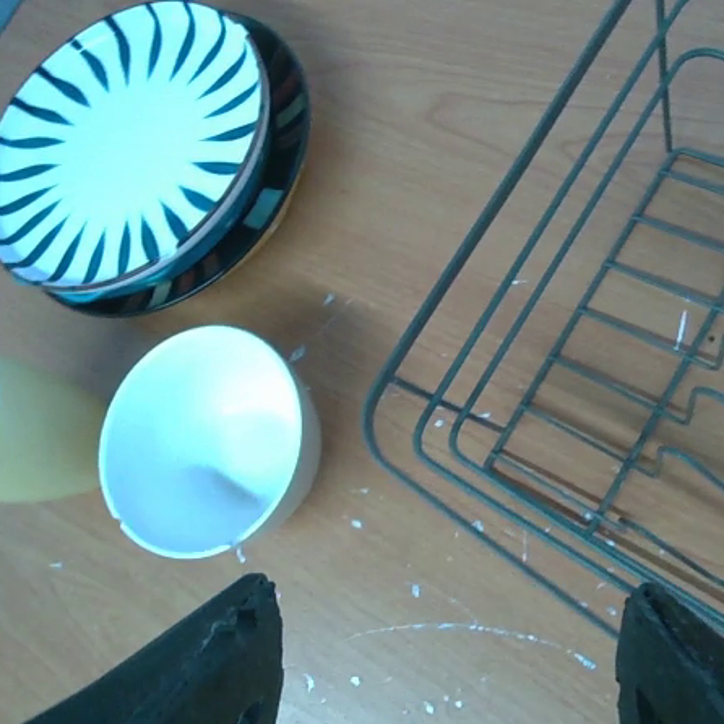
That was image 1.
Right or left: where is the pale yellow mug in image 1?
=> Left
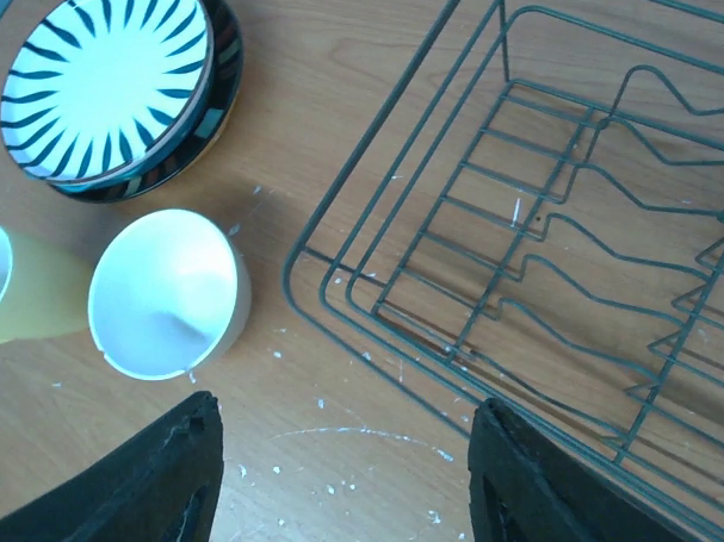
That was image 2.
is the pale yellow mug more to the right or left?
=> Left
